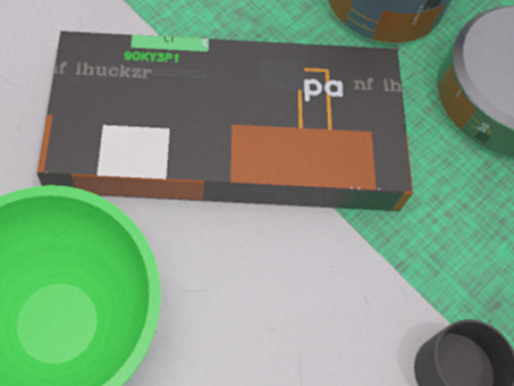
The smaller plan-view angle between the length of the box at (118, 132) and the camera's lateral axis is 0°.
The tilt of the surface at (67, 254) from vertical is 44°.
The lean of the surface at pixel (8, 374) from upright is 43°.
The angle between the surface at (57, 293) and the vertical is 90°.
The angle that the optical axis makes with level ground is 66°.
